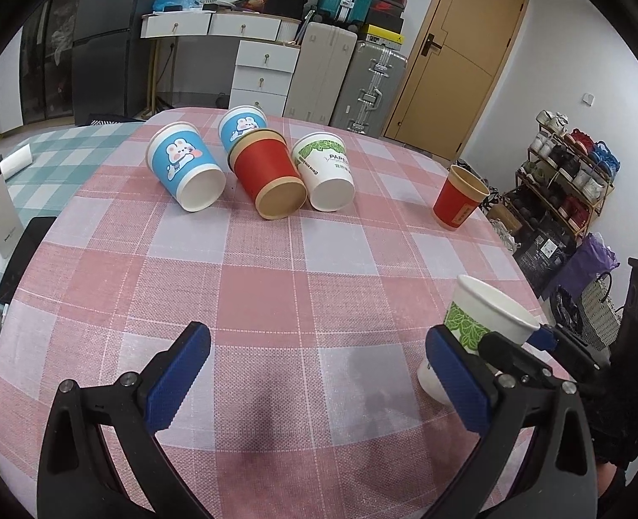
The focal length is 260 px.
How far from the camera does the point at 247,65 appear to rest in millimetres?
1247

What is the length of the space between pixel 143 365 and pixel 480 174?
9.608 feet

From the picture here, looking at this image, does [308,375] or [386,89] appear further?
[386,89]

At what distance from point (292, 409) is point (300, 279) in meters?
0.13

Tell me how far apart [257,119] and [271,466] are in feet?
1.35

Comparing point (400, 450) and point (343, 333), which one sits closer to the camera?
point (400, 450)

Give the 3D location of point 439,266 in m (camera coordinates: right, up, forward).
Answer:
(0.170, -0.011, 0.338)

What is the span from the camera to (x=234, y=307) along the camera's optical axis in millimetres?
217

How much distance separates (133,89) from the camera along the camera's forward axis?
1.19 m

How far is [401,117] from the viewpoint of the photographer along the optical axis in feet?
6.74

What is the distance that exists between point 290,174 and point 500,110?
2785 millimetres

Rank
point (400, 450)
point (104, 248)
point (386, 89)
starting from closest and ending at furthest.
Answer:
point (400, 450)
point (104, 248)
point (386, 89)

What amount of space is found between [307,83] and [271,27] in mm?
466

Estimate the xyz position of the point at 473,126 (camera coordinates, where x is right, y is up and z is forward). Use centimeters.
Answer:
(163.4, 138.1, 210.2)

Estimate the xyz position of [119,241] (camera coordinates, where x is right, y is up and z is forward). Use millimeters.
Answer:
(-213, 16, 217)

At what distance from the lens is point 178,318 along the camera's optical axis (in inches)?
7.58

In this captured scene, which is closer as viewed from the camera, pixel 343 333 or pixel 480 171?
pixel 343 333

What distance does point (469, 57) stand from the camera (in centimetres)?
152.5

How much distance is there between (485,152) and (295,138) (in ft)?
8.45

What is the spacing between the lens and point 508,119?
173.1 cm

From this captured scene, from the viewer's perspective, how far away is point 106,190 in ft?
0.83

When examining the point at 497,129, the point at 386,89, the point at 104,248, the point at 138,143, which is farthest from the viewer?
the point at 497,129

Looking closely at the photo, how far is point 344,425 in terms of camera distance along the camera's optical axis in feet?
0.57
